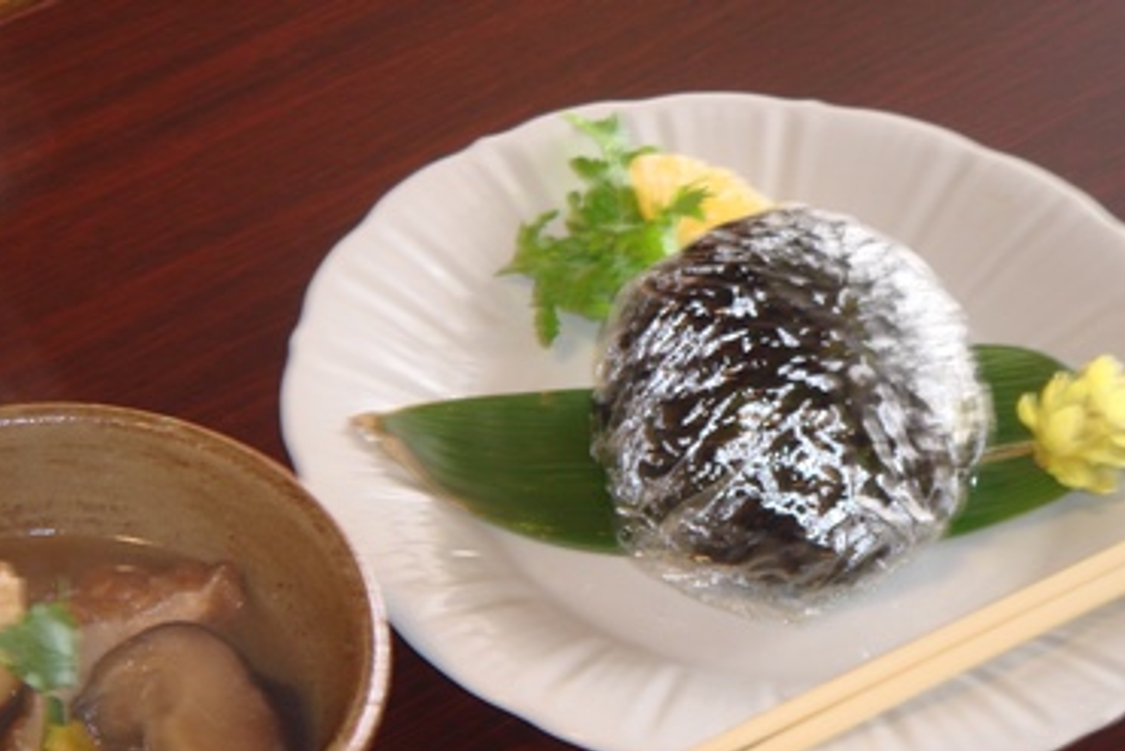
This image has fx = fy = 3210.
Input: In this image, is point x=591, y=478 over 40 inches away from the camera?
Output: nope
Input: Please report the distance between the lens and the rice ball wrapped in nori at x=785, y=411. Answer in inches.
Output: 27.6 inches
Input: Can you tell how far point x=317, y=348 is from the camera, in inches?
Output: 29.0 inches
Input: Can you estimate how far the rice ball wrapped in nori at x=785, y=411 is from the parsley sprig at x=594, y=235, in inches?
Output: 3.7 inches
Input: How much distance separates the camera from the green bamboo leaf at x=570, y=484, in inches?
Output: 28.9 inches
